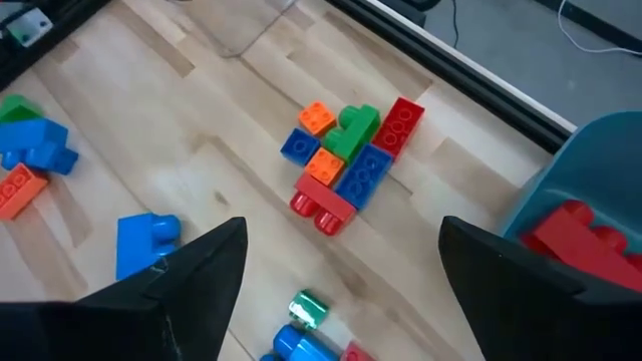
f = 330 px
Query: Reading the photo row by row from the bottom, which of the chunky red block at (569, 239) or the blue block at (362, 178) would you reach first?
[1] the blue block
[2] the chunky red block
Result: [2] the chunky red block
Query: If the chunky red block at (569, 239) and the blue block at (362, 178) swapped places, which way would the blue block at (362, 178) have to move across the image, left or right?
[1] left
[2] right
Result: [2] right
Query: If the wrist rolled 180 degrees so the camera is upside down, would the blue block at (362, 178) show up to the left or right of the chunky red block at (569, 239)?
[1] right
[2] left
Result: [1] right
